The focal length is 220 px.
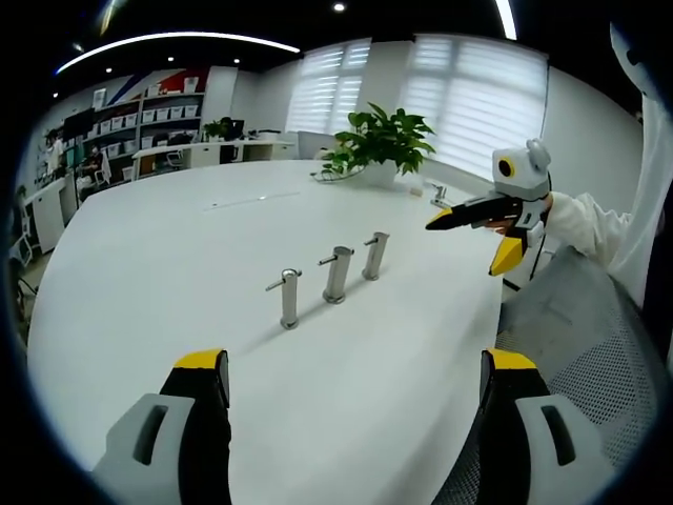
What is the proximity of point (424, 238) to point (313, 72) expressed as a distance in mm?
4099

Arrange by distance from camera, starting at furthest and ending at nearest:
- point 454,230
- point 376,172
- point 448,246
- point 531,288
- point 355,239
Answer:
point 376,172, point 454,230, point 448,246, point 355,239, point 531,288

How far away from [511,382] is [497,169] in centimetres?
27.0

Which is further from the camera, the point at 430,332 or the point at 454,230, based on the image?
the point at 454,230

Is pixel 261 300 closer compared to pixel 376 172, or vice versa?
pixel 261 300

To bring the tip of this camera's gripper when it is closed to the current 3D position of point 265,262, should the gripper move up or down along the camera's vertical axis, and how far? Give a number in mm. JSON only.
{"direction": "up", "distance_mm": 51}

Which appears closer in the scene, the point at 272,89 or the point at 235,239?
the point at 235,239

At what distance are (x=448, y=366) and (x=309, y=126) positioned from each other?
12.768 ft

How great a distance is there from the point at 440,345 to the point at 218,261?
305mm

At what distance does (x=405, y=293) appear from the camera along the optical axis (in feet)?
0.980

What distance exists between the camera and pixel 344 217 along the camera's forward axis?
507 millimetres

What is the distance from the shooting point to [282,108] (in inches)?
140.30

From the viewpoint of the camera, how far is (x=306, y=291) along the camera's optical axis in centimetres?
26.3

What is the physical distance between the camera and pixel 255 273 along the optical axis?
271 mm

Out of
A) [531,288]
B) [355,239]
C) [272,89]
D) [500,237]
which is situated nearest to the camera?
[531,288]

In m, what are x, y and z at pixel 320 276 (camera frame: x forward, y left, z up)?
(0.296, 0.041, -0.026)

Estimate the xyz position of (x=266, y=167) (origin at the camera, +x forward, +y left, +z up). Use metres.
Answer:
(0.891, 0.377, 0.397)

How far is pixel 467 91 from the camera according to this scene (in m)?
1.678

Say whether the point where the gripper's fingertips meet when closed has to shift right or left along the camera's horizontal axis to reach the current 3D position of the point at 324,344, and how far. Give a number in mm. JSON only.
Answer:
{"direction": "left", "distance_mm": 29}

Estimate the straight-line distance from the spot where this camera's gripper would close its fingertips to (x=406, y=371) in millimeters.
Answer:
102

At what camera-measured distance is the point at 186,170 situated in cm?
71.9

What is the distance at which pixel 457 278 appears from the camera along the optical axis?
0.364 metres

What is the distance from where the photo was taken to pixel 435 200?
0.901 m

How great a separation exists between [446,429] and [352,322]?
0.149m

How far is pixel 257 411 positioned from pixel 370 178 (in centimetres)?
87.0

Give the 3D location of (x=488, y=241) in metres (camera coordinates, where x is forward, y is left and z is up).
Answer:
(0.606, -0.431, 0.048)

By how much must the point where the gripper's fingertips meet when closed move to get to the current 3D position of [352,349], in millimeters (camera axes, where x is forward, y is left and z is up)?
(88, 2, -31)
